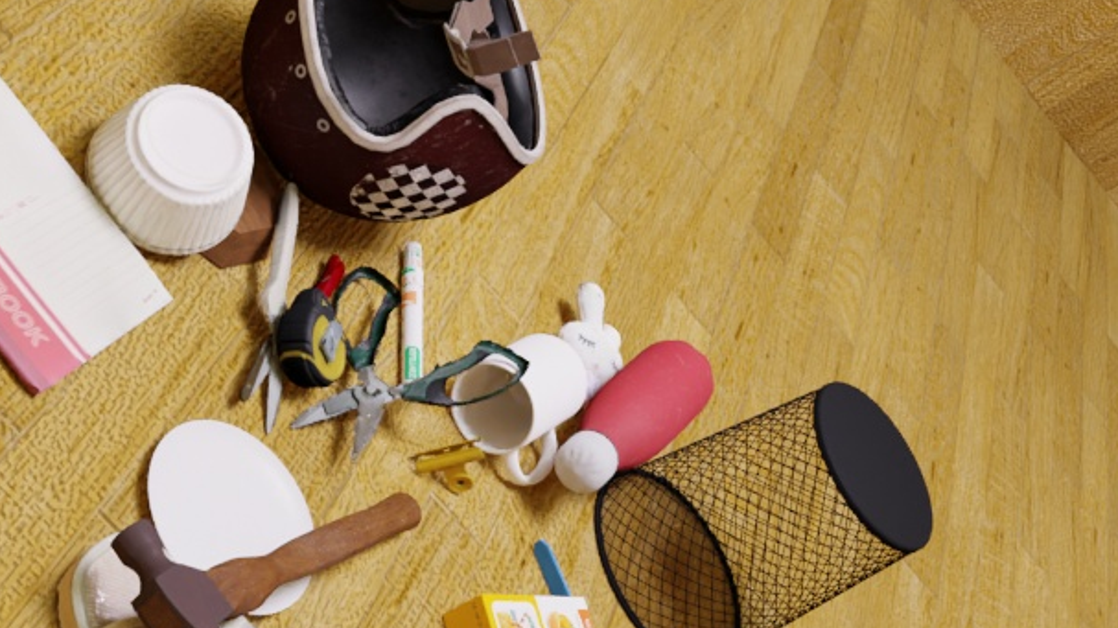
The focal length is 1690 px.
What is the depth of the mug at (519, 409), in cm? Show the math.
Edges: (558, 337), (492, 469)
Actual size across the line of sight ≈ 11.6 cm
Size in pixels = √((558 - 492)² + (469 - 337)²) = 148 px
Distance = focal length · actual size / size in pixels = 1690 · 11.6 / 148 = 132.5 cm
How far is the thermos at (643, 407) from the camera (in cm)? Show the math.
Edges: (700, 351), (565, 486)
Actual size across the line of sight ≈ 15.7 cm
Size in pixels = √((700 - 565)² + (486 - 351)²) = 191 px
Distance = focal length · actual size / size in pixels = 1690 · 15.7 / 191 = 138.9 cm
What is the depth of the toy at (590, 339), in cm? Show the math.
Edges: (578, 287), (612, 377)
Actual size across the line of sight ≈ 8.4 cm
Size in pixels = √((612 - 578)² + (377 - 287)²) = 96 px
Distance = focal length · actual size / size in pixels = 1690 · 8.4 / 96 = 147.9 cm
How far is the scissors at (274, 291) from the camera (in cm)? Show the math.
Edges: (290, 181), (263, 431)
Actual size across the line of sight ≈ 18.0 cm
Size in pixels = √((290 - 263)² + (431 - 181)²) = 251 px
Distance = focal length · actual size / size in pixels = 1690 · 18.0 / 251 = 121.2 cm
